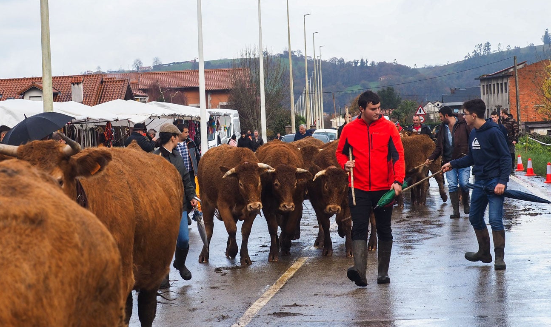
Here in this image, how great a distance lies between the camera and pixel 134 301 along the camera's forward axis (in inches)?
343

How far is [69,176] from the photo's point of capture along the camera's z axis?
4.41 m

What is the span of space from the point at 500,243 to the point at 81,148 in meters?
5.94

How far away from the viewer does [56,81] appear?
53.9 m

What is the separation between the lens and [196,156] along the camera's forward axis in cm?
1747

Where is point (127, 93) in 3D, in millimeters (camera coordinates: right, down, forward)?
(-11553, -5429, 54861)

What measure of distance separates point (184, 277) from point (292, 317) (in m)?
2.53

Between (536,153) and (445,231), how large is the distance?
20467 millimetres

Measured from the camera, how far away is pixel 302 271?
940 centimetres

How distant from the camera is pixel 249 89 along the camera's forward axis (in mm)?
54170

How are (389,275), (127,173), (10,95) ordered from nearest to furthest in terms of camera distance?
(127,173)
(389,275)
(10,95)

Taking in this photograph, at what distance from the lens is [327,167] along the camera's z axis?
37.2 feet

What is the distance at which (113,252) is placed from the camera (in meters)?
2.94

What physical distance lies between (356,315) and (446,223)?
6998mm

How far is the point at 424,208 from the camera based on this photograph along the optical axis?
16.2 metres

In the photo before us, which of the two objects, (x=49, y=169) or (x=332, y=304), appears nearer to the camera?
(x=49, y=169)

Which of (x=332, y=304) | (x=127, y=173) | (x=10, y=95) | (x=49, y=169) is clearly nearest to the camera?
(x=49, y=169)

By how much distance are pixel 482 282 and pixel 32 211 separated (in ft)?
20.8

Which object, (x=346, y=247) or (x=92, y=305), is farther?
(x=346, y=247)

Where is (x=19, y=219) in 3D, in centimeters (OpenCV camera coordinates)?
(-92, 20, 253)

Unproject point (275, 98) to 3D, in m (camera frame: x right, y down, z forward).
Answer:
(0.00, -5.03, 54.24)

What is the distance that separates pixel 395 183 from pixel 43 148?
4.47m

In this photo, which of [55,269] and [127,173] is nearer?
[55,269]
